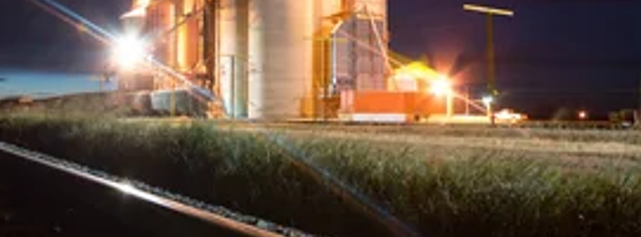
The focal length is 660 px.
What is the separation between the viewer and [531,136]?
634 inches

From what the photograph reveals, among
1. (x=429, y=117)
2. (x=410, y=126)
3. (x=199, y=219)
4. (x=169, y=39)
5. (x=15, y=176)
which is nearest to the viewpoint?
(x=199, y=219)

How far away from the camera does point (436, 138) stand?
1448 cm

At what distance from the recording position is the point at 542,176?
15.2 ft

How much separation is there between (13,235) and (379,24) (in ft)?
121

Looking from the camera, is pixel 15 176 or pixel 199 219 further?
pixel 15 176

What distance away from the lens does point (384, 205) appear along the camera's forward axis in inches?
192

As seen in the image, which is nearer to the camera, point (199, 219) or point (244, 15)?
point (199, 219)

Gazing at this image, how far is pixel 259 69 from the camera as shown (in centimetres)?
3769

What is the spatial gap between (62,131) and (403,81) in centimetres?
2692

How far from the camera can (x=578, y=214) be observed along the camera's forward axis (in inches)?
149

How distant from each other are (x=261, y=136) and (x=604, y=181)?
5.07 meters

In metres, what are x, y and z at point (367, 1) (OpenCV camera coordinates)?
(2.73, -7.01, 39.78)

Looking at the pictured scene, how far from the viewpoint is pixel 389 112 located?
33.6 m

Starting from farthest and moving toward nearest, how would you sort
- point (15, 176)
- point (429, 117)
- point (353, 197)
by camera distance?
point (429, 117) → point (15, 176) → point (353, 197)

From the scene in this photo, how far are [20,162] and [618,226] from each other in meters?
5.98

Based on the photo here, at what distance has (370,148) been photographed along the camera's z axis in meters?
7.27

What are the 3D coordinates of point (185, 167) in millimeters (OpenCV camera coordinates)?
(-1627, 578, 7836)

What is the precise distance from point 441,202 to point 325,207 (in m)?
1.03

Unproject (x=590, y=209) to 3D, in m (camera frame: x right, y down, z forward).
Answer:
(1.47, 0.50, 3.80)

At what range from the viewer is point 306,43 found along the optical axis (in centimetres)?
3792

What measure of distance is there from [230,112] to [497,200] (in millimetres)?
35309

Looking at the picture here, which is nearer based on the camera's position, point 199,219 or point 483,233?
point 199,219
